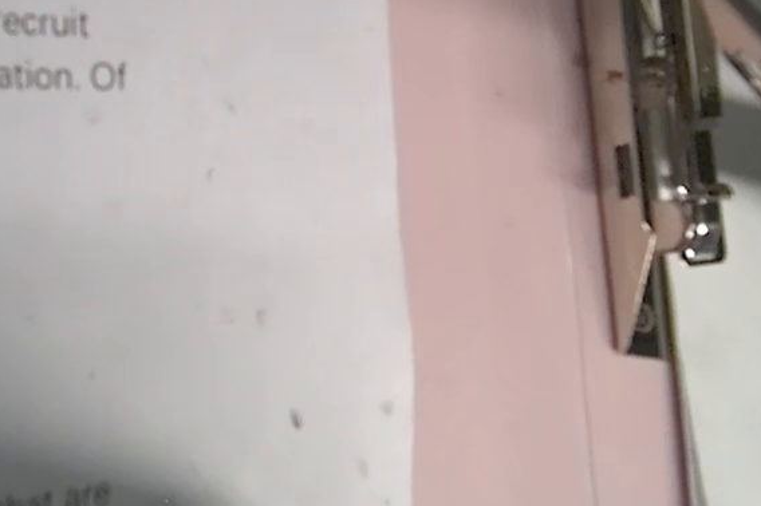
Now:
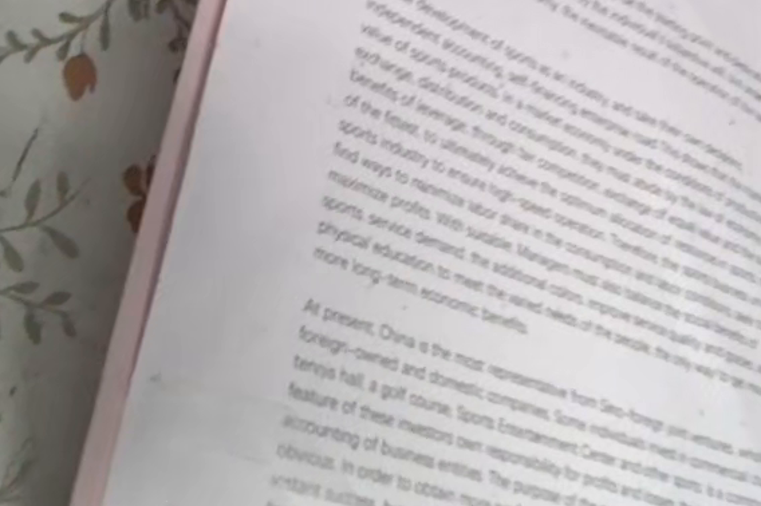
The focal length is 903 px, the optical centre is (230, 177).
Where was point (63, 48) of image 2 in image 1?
out of view
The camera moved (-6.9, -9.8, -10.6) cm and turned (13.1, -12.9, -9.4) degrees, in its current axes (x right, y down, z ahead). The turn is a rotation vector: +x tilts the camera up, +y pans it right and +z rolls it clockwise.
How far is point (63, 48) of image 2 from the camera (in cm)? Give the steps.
In image 1: out of view, so can't triangulate
Depth ≈ 20.6 cm
